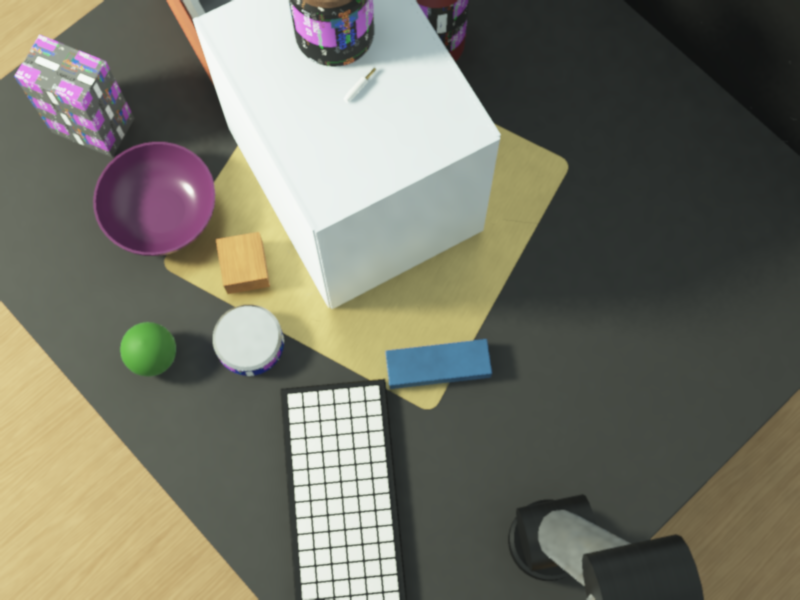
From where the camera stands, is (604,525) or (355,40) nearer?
(355,40)

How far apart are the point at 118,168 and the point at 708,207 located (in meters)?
0.767

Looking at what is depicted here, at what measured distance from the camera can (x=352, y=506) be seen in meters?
1.360

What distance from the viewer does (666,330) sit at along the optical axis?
1.442 metres

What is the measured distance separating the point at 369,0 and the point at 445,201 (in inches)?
9.98

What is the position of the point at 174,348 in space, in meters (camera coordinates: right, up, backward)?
(-0.276, -0.059, -1.398)

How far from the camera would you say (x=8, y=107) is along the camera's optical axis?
5.050 ft

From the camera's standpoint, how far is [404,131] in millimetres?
1224

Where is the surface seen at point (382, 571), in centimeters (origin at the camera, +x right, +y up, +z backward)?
(-2.0, -31.7, -133.7)

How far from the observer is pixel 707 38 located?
1.491 m

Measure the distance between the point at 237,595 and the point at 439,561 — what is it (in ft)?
2.490

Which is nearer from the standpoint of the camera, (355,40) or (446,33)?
(355,40)

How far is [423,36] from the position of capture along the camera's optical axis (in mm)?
1259

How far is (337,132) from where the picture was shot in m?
1.224

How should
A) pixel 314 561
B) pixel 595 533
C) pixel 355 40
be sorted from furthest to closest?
pixel 314 561 > pixel 355 40 > pixel 595 533

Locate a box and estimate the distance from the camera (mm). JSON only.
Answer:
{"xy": [75, 95], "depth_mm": 1372}

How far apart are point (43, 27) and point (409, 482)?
1445mm

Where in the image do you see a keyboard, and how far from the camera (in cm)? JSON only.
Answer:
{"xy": [342, 492], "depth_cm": 136.8}

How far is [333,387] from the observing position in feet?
4.615
